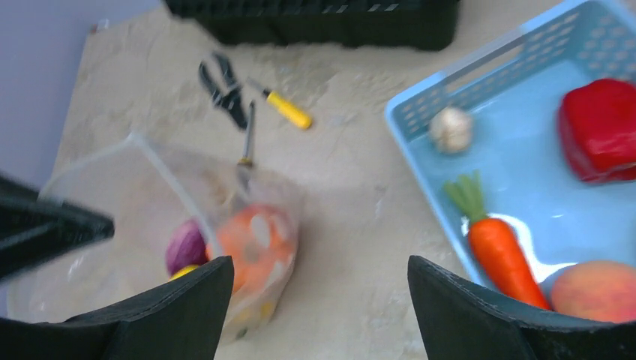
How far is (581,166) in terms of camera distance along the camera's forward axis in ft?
0.945

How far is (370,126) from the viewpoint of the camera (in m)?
0.419

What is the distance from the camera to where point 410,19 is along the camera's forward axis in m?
0.349

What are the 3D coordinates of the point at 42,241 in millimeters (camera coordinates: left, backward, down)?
(181, -207, 37)

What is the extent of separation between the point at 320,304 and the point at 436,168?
0.207 meters

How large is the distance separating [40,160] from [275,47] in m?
0.551

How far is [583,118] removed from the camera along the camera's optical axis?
0.916 feet

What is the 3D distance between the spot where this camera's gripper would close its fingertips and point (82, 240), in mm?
182

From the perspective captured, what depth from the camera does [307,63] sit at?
48.5 centimetres

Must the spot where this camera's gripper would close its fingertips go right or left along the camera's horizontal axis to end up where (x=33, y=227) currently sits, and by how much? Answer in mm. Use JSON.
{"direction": "left", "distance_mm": 180}

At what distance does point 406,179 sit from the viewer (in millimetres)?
382

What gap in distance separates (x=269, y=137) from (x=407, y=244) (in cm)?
24.6

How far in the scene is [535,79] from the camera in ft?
1.157

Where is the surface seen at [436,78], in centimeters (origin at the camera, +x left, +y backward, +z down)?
(-10.9, -31.2, -10.2)

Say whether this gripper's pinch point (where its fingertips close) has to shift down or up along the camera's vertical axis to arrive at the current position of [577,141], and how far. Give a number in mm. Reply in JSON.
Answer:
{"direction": "up", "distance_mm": 73}

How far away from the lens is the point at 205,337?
109 mm

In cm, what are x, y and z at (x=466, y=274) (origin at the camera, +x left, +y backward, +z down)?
(-14.6, -33.3, 9.3)

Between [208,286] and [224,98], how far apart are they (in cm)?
45.7

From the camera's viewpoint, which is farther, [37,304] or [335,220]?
[37,304]

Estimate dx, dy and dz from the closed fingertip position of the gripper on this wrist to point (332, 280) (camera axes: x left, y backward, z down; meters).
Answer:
(-0.013, -0.239, 0.078)

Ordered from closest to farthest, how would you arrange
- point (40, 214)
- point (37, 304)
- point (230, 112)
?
point (40, 214) < point (230, 112) < point (37, 304)

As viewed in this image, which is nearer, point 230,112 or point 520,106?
point 520,106

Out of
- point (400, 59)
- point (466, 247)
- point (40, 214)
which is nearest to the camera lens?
point (40, 214)

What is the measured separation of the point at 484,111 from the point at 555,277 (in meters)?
0.184

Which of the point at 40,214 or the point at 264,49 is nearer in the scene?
the point at 40,214

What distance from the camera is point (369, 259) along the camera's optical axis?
375 mm

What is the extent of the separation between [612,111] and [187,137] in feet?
1.776
